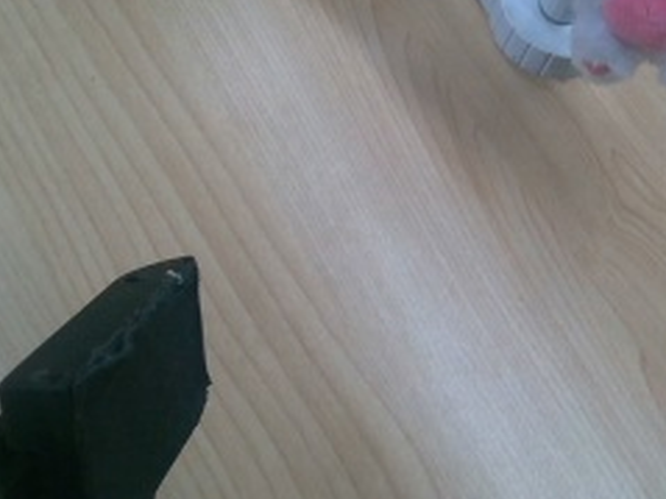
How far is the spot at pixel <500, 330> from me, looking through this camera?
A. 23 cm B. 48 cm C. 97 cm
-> A
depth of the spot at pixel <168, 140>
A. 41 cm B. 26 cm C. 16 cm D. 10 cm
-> B
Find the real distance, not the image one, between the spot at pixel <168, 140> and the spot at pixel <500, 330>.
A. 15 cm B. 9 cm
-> A
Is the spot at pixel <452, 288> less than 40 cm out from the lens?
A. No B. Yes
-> B
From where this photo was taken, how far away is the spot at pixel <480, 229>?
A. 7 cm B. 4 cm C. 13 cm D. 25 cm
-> D
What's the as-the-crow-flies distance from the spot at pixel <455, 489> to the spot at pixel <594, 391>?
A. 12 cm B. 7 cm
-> B
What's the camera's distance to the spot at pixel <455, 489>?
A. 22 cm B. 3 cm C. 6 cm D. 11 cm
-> A
